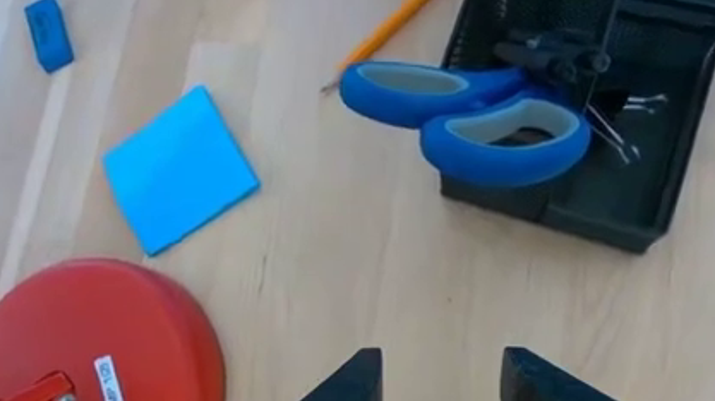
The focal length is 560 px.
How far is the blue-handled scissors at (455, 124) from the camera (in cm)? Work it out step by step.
Real size ≈ 6.4 cm
Endpoints: (381, 121), (590, 130)
Apparent size = √((590 - 381)² + (130 - 121)²) = 209 px
Distance from the camera = focal length × real size / apparent size = 560 × 6.4 / 209 = 17.1 cm
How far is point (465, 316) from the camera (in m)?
0.28
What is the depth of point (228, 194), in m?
0.32
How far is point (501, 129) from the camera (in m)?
0.17
